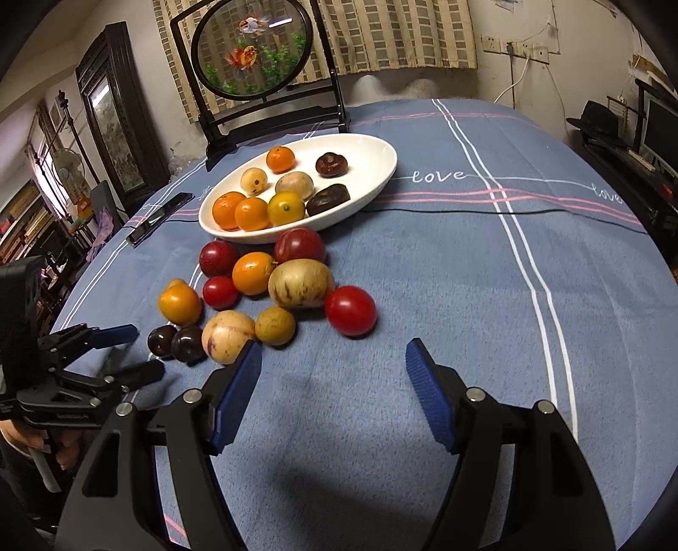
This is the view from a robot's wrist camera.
- So how far is pixel (x=266, y=65) from pixel (x=234, y=201)?
[1] 11 cm
[2] 42 cm
[3] 17 cm
[4] 27 cm
- 2
- What's the depth of pixel (x=483, y=90) in this frame?
[1] 147 cm
[2] 77 cm
[3] 41 cm
[4] 279 cm
- 2
- What's the range from the camera to pixel (x=266, y=65)?
[1] 20 cm
[2] 4 cm
[3] 9 cm
[4] 42 cm
- 4
